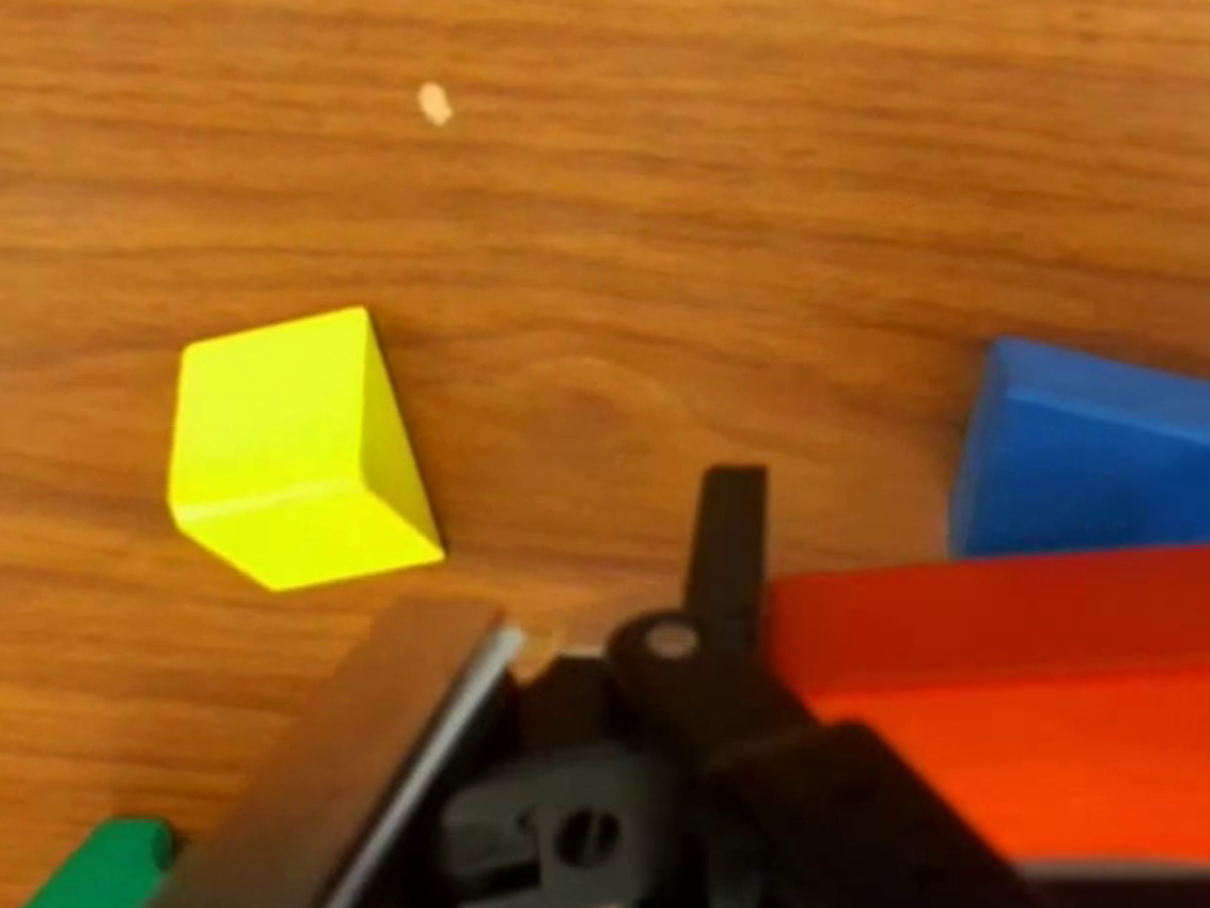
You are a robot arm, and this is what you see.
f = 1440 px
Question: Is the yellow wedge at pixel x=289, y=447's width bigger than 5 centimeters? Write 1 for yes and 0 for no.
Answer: 0

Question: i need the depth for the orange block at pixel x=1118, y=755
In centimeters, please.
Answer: about 14.7 centimeters

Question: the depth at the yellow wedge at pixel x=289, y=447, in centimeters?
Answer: about 20.3 centimeters

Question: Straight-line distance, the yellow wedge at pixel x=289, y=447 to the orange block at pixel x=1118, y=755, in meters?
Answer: about 0.122 meters

